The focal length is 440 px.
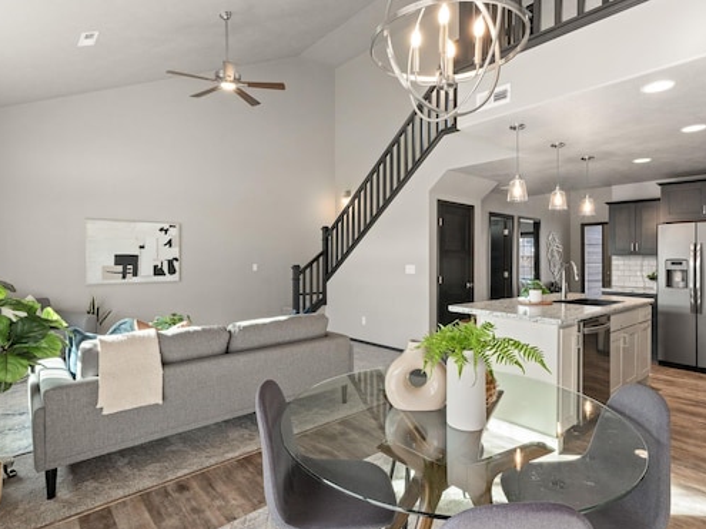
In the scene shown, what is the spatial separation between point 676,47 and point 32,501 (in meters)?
4.27

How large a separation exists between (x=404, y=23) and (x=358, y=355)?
16.9 feet

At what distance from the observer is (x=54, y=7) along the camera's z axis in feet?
11.4

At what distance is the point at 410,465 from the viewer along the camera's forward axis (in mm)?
1349

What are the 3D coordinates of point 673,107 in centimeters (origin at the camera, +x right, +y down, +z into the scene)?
(226, -110, 305)

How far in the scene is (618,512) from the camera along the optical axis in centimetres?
149

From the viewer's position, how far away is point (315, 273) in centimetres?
792

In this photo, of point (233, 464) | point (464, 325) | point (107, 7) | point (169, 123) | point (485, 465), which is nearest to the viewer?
point (485, 465)

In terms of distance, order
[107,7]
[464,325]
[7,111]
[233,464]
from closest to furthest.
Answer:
[464,325], [233,464], [107,7], [7,111]

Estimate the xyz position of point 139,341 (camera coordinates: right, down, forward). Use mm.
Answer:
(-1299, 471, 2755)

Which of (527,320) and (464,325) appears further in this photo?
(527,320)

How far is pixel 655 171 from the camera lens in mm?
5219

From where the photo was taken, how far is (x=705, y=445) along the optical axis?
297 cm

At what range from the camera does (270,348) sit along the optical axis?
11.0 ft

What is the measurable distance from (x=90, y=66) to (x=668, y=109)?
5547mm

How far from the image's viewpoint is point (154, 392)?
274cm

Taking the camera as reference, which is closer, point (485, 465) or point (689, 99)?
point (485, 465)

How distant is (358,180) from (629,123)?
5.35 meters

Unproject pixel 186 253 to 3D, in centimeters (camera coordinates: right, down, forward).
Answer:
(-253, -17, 687)

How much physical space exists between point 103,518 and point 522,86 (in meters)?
3.69

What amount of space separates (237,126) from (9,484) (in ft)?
19.6

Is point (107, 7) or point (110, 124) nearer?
point (107, 7)

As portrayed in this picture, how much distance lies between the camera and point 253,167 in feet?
25.0
